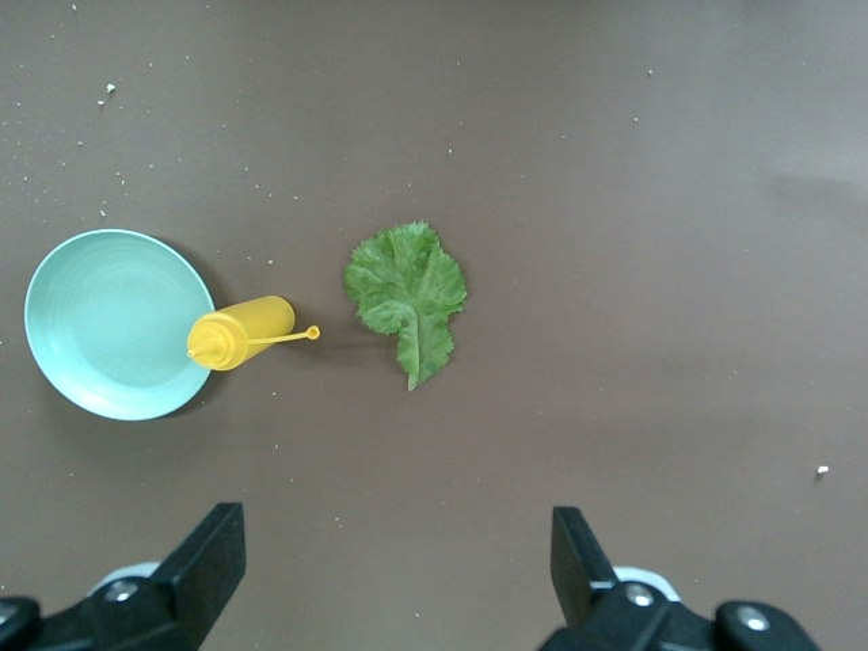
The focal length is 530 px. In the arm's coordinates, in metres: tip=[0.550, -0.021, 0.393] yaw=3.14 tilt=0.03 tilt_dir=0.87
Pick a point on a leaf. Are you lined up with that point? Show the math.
Leaf: pixel (404, 285)
Going straight down, the gripper lands at: (430, 333)
Error right in the image ≈ -0.026 m
Error up in the image ≈ 0.051 m
Image right, in the arm's axes = (cos(yaw), sin(yaw)) = (cos(3.14), sin(3.14)) = (-1.000, 0.002)
Image up, in the arm's axes = (-sin(yaw), cos(yaw)) = (-0.002, -1.000)
Move = error right × image right + error up × image up = -0.026 × (-1.000, 0.002) + 0.051 × (-0.002, -1.000) = (0.026, -0.051) m
Target = tip + move = (0.550, -0.021) + (0.026, -0.051) = (0.576, -0.072) m
Distance to move = √(0.026² + (-0.051)²) = 0.057 m
Lined up (within 0.02 m)? 0.057 ≥ 0.02, so no
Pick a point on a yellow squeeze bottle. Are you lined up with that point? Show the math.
Yellow squeeze bottle: pixel (233, 332)
Going straight down, the gripper lands at: (430, 333)
Error right in the image ≈ -0.150 m
Error up in the image ≈ 0.024 m
Image right, in the arm's axes = (cos(yaw), sin(yaw)) = (cos(3.14), sin(3.14)) = (-1.000, 0.002)
Image up, in the arm's axes = (-sin(yaw), cos(yaw)) = (-0.002, -1.000)
Move = error right × image right + error up × image up = -0.150 × (-1.000, 0.002) + 0.024 × (-0.002, -1.000) = (0.150, -0.024) m
Target = tip + move = (0.550, -0.021) + (0.150, -0.024) = (0.700, -0.045) m
Distance to move = √(0.150² + (-0.024)²) = 0.152 m
Lined up (within 0.02 m)? 0.152 ≥ 0.02, so no
